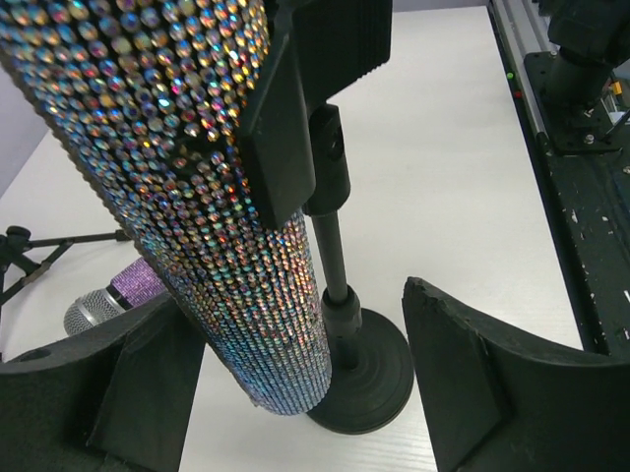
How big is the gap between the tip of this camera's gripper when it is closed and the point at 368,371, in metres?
0.210

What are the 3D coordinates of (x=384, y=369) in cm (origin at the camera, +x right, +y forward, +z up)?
(5.9, 33.0, -11.2)

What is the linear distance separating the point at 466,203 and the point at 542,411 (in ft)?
1.307

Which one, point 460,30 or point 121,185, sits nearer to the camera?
point 121,185

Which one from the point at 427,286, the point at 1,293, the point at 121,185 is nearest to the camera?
the point at 121,185

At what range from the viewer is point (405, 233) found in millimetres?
417

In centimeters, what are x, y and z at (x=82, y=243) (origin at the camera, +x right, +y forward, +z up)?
(-28.5, 46.7, -0.7)

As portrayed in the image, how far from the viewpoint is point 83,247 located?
463mm

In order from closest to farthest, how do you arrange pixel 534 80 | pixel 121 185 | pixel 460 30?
pixel 121 185 → pixel 534 80 → pixel 460 30

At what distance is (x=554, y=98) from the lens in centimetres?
48.3

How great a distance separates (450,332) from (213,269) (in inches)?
2.42

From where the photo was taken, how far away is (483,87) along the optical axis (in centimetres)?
53.7

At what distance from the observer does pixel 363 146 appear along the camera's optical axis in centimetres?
50.0

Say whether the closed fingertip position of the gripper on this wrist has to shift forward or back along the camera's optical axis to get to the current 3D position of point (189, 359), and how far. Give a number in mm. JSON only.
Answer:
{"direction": "back", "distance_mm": 29}

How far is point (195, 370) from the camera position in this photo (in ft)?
0.413

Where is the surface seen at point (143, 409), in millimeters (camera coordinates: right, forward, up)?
(-40, 88, -39)

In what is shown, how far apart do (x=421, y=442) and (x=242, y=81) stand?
0.322m

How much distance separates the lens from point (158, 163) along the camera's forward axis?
62 mm

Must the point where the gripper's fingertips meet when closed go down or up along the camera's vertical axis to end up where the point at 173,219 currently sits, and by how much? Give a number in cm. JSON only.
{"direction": "up", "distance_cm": 2.2}

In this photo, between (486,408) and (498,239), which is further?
(498,239)

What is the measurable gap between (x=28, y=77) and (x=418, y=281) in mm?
117

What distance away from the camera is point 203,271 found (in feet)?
0.266

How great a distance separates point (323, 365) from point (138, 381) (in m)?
0.079

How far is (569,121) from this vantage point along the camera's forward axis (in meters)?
0.467

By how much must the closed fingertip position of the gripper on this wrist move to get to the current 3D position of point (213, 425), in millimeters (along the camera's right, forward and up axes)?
(-85, 182, -144)

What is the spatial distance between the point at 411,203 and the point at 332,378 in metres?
0.215

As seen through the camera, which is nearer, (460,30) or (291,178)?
(291,178)
